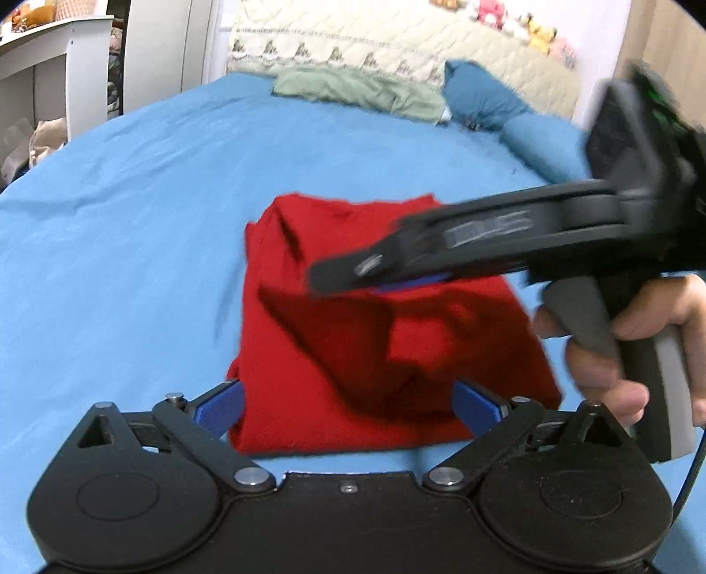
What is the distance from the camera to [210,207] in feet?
1.006

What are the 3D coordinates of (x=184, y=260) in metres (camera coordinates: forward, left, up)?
(0.240, 0.133, 0.040)

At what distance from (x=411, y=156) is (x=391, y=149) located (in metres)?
0.047

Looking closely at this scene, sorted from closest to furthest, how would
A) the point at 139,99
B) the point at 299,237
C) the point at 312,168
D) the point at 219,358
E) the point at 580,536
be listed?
the point at 580,536, the point at 219,358, the point at 299,237, the point at 312,168, the point at 139,99

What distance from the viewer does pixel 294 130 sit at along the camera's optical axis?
58.9 centimetres

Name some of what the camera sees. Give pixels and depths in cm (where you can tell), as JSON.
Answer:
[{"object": "quilted headboard", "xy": [397, 49], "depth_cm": 112.5}, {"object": "white desk", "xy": [57, 58]}, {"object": "blue pillow", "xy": [481, 104], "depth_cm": 114.2}, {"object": "blue bed sheet", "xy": [132, 212], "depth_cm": 27.6}, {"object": "green pillow", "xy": [357, 91], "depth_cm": 94.8}, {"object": "small red garment", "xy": [362, 336], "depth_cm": 17.8}]

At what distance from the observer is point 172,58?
0.968 m

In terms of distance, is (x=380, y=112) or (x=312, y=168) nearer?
(x=312, y=168)

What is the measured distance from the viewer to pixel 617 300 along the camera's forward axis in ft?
0.351

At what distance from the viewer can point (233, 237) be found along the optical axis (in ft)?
0.901

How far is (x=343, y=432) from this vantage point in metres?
0.163

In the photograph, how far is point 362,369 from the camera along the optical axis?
0.173m

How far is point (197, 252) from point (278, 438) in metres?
0.174

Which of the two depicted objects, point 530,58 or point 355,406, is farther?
point 530,58

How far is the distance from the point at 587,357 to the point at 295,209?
0.253 m

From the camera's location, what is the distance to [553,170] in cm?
75.4

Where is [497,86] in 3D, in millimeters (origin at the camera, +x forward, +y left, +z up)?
(1113, -670, 1007)

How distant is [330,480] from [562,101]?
199.7cm
